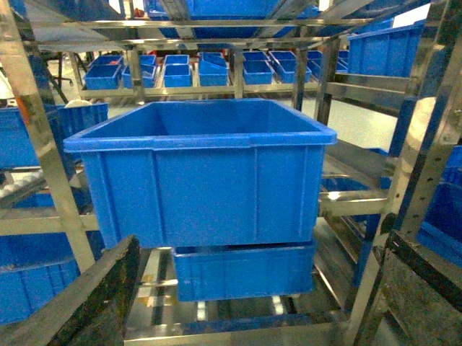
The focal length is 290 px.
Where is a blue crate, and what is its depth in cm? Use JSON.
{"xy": [206, 169], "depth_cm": 38.3}
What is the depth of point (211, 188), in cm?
39.6
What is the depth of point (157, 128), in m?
0.787
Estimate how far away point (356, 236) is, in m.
1.052
